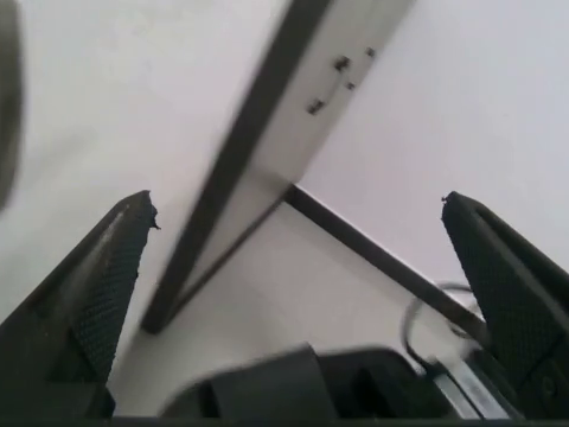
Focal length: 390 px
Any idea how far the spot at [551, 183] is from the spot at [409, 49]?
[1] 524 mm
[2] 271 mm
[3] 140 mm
1
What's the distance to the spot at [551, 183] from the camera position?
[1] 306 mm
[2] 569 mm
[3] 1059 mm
3
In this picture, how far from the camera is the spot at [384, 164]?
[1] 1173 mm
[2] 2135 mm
1
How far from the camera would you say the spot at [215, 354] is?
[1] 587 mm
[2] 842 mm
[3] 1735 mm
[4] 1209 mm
2
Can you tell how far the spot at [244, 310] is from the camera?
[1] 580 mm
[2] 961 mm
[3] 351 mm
2
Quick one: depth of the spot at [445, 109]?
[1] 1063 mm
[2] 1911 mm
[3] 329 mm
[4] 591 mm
1
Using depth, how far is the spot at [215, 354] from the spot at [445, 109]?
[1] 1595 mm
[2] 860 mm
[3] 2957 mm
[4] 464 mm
2
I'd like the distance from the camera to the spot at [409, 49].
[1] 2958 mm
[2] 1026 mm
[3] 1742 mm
2
